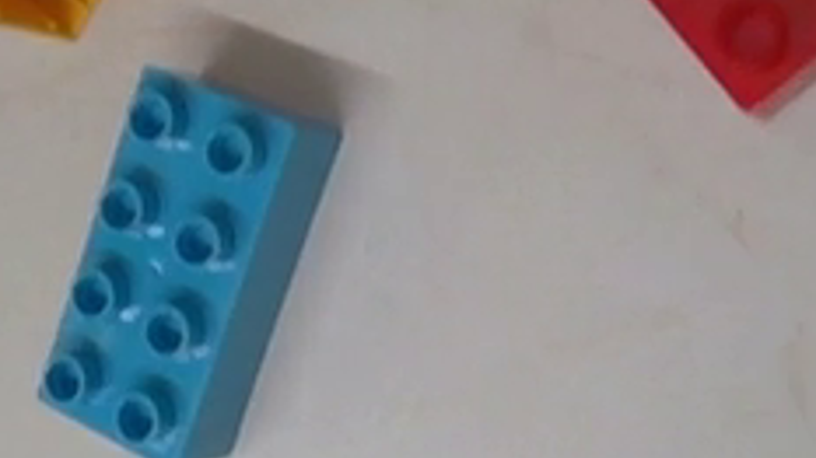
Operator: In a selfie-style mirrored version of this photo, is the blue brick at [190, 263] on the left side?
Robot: no
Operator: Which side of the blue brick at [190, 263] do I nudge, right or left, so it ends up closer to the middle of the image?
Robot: left
